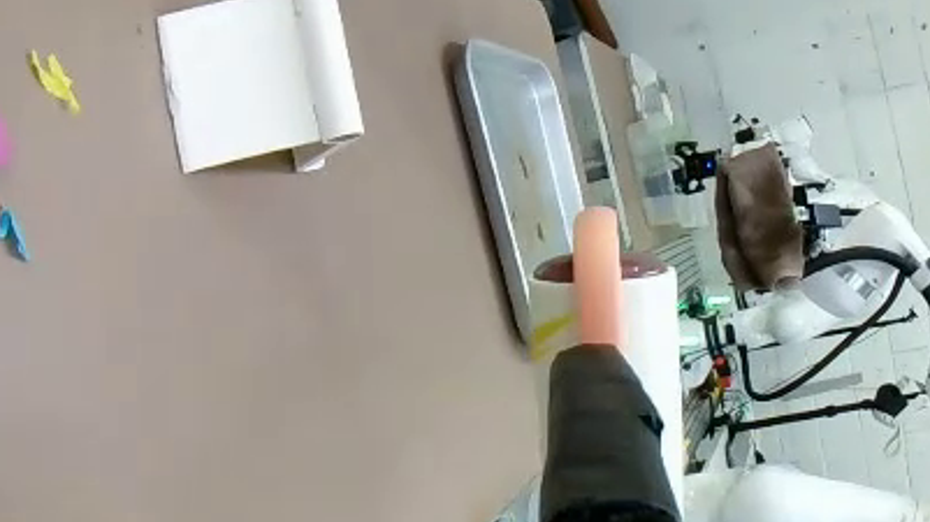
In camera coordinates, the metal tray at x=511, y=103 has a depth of 998 mm.
